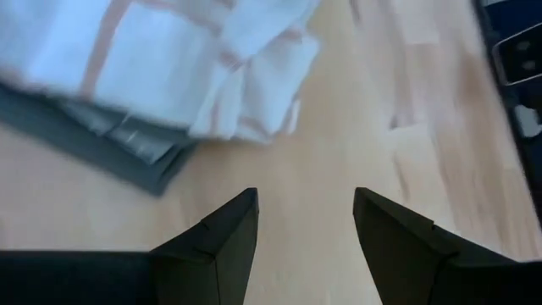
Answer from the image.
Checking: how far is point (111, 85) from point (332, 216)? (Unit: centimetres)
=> Approx. 16.6 cm
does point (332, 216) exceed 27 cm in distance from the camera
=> No
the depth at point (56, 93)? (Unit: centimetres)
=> Approx. 13.8 cm
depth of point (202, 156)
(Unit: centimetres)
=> Approx. 19.0 cm
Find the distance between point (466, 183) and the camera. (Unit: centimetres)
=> Approx. 24.8 cm
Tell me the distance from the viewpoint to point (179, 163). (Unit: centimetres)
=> Approx. 18.4 cm
